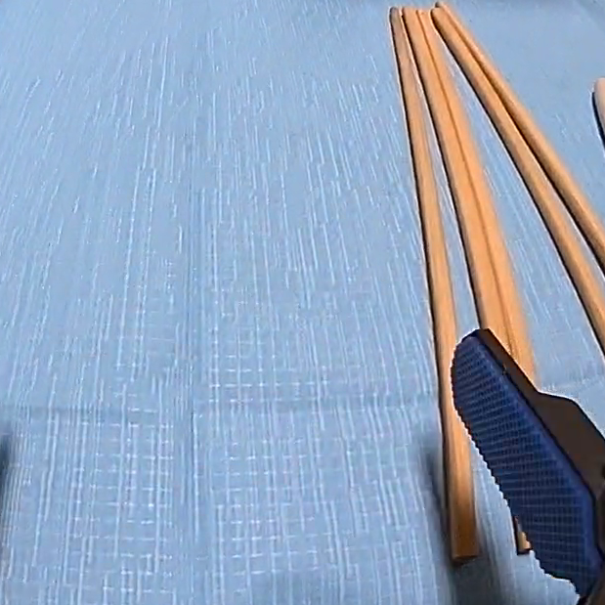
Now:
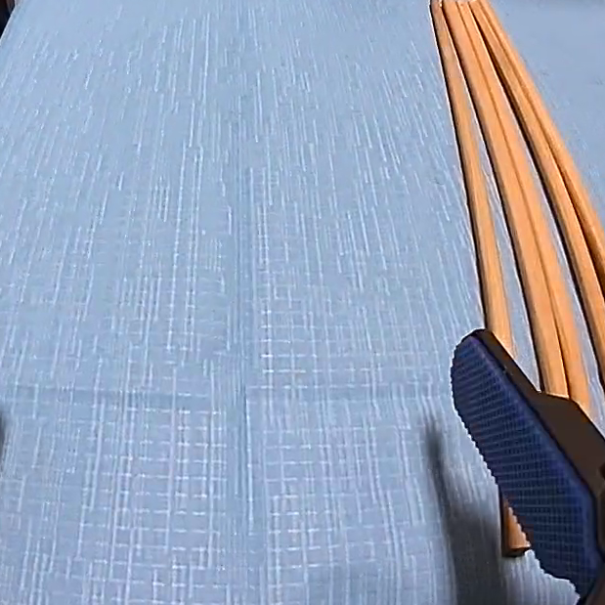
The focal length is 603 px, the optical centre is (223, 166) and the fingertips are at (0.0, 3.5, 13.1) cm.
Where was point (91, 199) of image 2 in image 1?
[48, 224]
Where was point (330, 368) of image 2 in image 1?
[276, 382]
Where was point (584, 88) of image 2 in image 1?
[552, 93]
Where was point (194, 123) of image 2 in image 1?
[149, 145]
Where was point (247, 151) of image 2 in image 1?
[200, 172]
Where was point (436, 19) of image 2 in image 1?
[395, 29]
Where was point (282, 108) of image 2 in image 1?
[236, 127]
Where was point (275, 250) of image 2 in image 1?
[224, 268]
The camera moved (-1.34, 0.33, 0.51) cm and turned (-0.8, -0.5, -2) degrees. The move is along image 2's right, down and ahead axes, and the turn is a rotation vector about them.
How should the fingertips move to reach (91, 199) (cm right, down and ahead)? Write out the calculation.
In image 1: (48, 224)
Lens distortion: too large to triangulate
Depth ≈ 17.5 cm
Right of the camera = (x − centre x) × depth ÷ focal length = (91 − 223) × 17.5 ÷ 603 = -3.8 cm
Down from the camera = (y − centre y) × depth ÷ focal length = (199 − 166) × 17.5 ÷ 603 = 1.0 cm
From the fingertips = (right, down, depth) − fingertips = (-3.8, 1.0, 17.5) − (0.0, 3.5, 13.1) = (-3.8, -2.5, 4.4) cm
Between the fingers? no
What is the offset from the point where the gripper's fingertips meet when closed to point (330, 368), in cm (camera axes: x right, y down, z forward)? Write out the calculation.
In image 1: (276, 382)
Lens distortion: small
Without the rotation = (276, 382) rotated by (0.8, 0.5, 2) degrees = (274, 375)
Shift in x = 274 − 330 = -56 px
Pixels from centre = 274 − 223 = 51 px
Depth = (focal length × move right − pixels from centre × move ahead) ÷ shift = (603 × (-1.34) − 51 × 0.51) ÷ (-56) = (-808.02 − 26.01) ÷ (-56) = -834.03 ÷ (-56) = 14.9 cm
Right of the camera ≈ 2.8 cm
Down from the camera ≈ 5.3 cm
From the fingertips = (right, down, depth) − fingertips = (2.8, 5.3, 14.9) − (0.0, 3.5, 13.1) = (2.8, 1.8, 1.8) cm
Between the fingers? no
